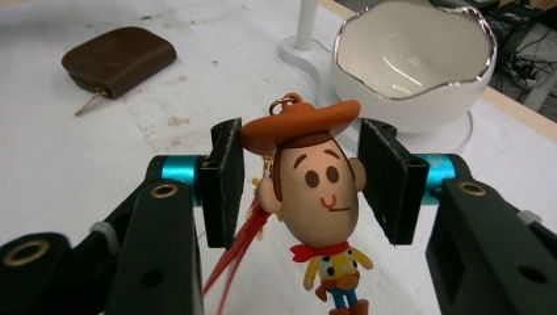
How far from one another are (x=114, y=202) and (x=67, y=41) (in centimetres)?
28.9

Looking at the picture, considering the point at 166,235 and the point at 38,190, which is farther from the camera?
the point at 38,190

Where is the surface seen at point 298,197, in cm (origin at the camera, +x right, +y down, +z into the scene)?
(0.7, 1.3, 9.4)

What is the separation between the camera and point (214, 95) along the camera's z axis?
1.057 feet

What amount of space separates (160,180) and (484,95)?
0.455m

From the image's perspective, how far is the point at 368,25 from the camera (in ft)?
0.930

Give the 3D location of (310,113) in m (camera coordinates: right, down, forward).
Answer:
(0.011, -0.014, 0.095)

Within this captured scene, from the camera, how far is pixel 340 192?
0.309ft

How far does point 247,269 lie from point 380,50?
25.1 cm

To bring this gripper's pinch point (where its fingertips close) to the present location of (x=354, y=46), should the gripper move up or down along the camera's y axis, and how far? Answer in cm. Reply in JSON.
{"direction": "up", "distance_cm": 11.6}

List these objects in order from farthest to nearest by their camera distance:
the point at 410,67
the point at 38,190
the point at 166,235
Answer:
the point at 410,67 → the point at 38,190 → the point at 166,235

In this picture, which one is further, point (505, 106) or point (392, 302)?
point (505, 106)

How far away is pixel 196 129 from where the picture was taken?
11.18 inches

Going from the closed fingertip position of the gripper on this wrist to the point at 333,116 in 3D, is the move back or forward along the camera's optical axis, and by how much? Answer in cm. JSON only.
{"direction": "back", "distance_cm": 1.8}

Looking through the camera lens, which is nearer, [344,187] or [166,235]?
[166,235]

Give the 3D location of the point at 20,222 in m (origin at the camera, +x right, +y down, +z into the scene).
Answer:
(-0.191, 0.049, 0.210)

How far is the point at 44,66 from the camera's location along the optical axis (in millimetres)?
340

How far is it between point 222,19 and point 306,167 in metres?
0.428

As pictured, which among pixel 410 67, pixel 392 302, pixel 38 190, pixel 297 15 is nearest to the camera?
pixel 392 302

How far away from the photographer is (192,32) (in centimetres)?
41.5

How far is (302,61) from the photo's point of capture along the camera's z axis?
0.360 m

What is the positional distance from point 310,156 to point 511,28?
67.40 inches

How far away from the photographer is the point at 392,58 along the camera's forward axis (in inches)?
11.92

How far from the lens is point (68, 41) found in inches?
14.93

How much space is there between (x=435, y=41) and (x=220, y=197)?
281mm

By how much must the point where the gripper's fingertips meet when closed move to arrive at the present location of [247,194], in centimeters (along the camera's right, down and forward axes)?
(-3.4, 2.5, 12.5)

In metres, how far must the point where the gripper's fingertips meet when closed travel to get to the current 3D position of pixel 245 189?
0.135
